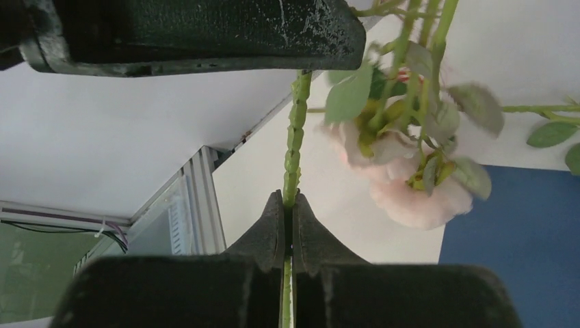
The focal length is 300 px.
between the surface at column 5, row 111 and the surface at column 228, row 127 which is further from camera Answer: surface at column 228, row 127
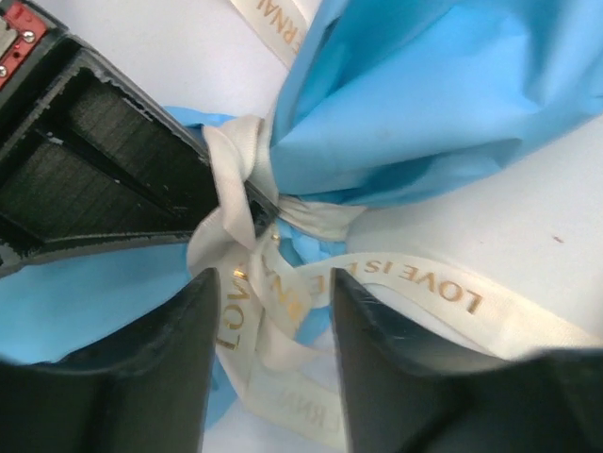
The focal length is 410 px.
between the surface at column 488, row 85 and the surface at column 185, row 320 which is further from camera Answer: surface at column 488, row 85
